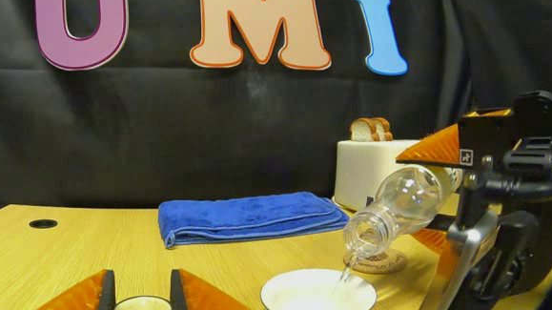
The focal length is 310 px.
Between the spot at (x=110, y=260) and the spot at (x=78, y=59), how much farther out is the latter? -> approximately 0.167 m
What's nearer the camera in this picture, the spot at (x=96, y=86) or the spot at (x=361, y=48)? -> the spot at (x=96, y=86)
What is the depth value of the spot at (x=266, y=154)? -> approximately 0.682 m
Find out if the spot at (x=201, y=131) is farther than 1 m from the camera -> no
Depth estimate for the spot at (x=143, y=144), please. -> approximately 0.586 m
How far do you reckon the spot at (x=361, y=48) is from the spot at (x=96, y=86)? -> approximately 0.662 m
